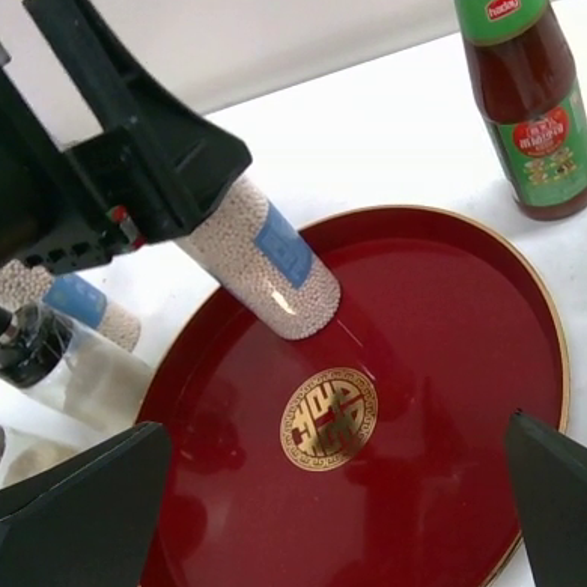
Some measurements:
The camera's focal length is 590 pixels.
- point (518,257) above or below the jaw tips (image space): above
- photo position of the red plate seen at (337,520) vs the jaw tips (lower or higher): lower
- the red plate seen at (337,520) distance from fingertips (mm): 197
